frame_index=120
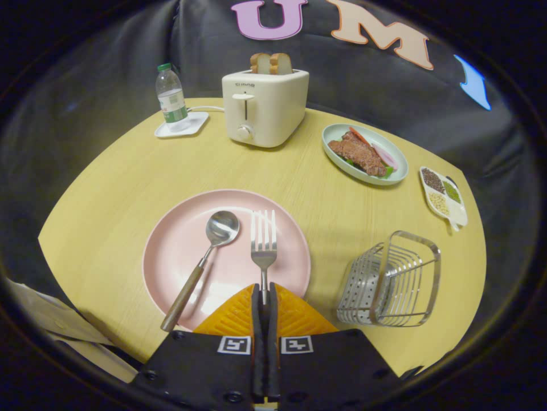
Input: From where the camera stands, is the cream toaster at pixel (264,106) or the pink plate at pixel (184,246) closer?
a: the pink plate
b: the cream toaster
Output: a
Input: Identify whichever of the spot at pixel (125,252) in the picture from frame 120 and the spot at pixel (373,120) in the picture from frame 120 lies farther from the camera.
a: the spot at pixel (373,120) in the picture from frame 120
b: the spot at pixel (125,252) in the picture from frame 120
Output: a
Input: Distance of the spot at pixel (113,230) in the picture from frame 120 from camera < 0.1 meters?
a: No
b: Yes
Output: a
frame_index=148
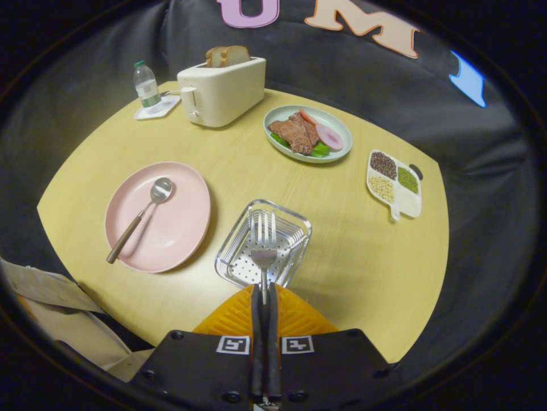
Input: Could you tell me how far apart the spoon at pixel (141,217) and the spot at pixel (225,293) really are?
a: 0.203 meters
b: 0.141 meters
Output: a
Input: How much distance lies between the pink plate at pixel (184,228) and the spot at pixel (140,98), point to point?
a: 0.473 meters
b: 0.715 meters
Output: a
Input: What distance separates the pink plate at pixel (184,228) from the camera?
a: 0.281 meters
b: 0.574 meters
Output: a
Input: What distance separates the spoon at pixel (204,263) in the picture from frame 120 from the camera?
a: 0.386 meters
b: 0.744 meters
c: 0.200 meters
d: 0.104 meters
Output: c
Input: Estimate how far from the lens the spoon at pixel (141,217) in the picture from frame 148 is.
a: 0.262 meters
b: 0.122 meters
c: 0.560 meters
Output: a
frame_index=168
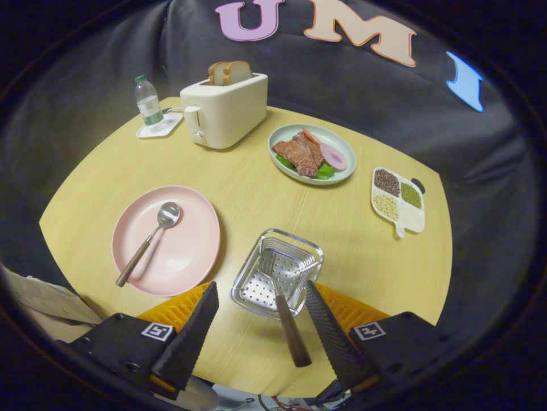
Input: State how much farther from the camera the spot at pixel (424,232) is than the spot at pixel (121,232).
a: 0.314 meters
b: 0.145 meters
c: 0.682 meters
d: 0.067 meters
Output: d
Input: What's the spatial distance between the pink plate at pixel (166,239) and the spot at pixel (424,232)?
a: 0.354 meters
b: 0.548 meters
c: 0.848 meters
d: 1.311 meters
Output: b
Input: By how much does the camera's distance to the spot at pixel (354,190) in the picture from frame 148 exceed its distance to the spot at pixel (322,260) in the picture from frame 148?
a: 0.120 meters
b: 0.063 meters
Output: b
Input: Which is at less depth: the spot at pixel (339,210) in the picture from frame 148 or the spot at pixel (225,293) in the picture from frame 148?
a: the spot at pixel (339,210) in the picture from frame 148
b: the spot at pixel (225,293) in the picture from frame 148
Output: b
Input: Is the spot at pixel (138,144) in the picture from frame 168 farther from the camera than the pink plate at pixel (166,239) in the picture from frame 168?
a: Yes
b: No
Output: a
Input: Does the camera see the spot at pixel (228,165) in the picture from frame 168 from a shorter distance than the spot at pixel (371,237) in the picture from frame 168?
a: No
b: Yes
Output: a
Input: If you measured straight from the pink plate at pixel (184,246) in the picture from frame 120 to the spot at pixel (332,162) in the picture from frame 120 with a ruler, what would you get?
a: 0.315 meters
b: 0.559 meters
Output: a
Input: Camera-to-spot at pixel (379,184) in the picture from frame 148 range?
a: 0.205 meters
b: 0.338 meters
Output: b
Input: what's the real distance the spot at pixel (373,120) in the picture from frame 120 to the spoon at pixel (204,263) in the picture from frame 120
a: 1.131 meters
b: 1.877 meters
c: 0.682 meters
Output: c
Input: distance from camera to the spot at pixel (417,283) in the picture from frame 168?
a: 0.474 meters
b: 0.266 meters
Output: b
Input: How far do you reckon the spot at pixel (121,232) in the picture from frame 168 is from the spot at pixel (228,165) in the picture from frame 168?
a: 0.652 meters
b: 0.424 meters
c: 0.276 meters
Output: c
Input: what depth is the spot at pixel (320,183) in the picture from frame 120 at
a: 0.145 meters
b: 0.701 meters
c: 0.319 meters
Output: c
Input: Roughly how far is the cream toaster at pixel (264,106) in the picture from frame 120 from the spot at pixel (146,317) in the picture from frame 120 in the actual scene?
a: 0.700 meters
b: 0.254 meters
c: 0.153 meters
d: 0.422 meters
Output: d
